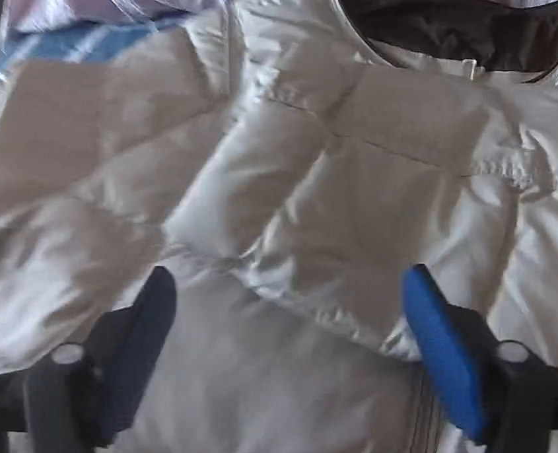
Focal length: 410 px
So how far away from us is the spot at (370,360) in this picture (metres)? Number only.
0.148
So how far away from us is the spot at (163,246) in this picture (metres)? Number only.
0.198
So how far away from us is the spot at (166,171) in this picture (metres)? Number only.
0.225
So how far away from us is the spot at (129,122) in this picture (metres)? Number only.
0.253
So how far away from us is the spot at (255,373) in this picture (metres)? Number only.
0.145
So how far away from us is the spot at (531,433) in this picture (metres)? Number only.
0.054
